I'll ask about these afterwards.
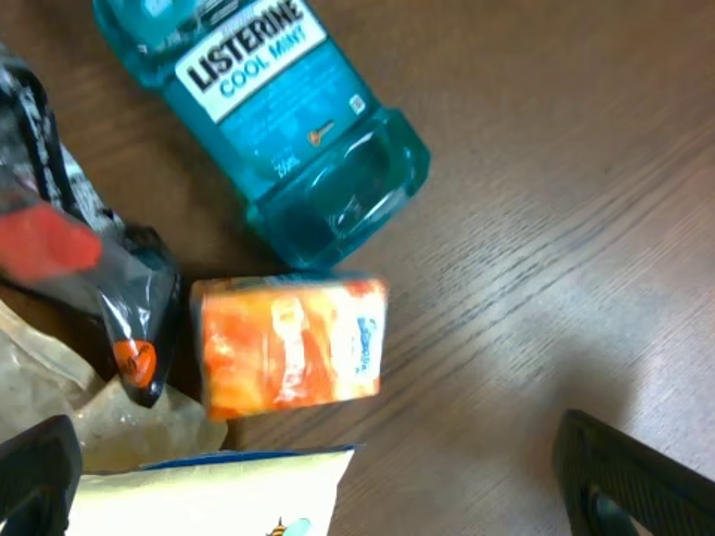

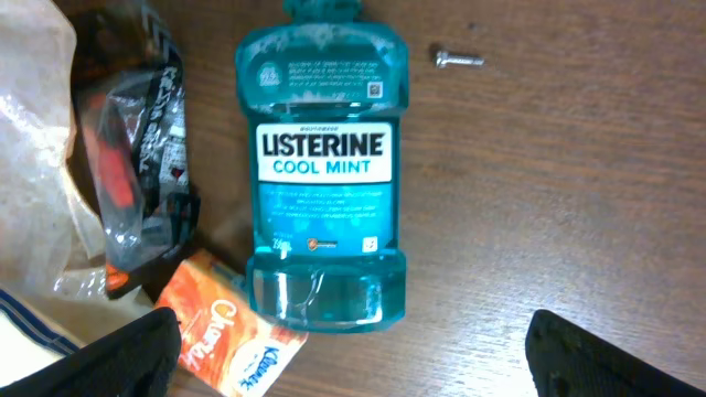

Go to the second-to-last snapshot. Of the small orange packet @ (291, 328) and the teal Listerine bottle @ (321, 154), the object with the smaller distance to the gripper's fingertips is the small orange packet.
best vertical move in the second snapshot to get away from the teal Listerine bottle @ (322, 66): down
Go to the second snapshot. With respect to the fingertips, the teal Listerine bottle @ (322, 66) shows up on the left side of the frame.
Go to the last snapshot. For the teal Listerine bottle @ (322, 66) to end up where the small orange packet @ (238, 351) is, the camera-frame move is 4.6cm left, 12.8cm down and 4.2cm forward.
